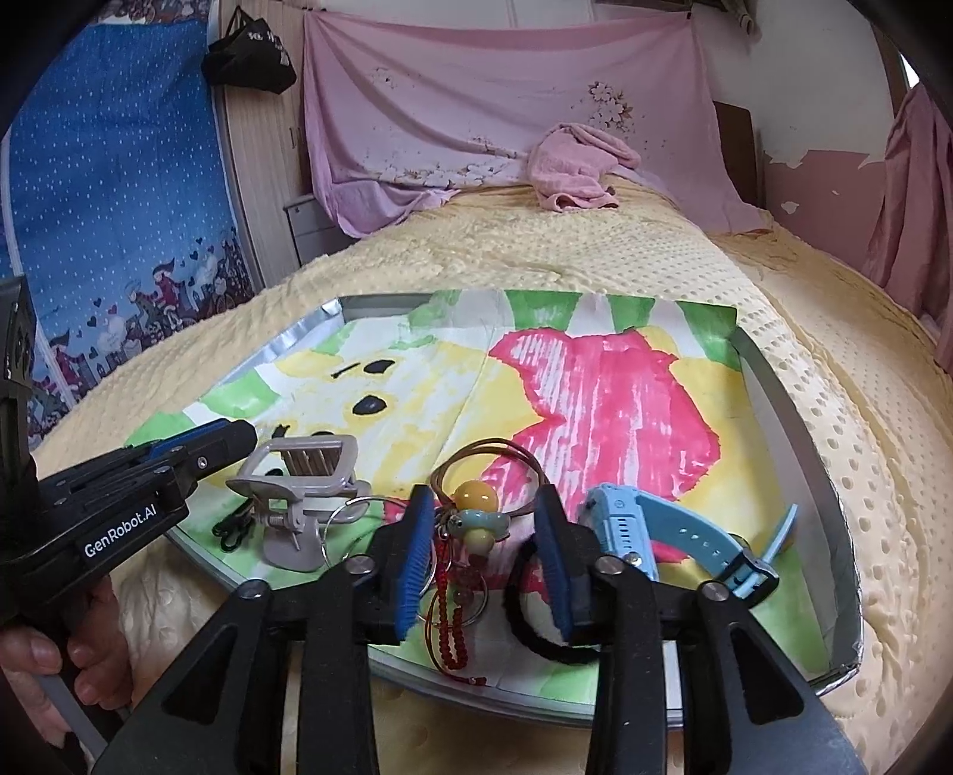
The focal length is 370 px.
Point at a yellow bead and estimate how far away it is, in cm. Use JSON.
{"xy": [475, 493], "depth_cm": 13.7}
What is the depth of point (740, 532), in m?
0.125
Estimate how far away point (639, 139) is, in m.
1.039
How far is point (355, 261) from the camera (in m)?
0.540
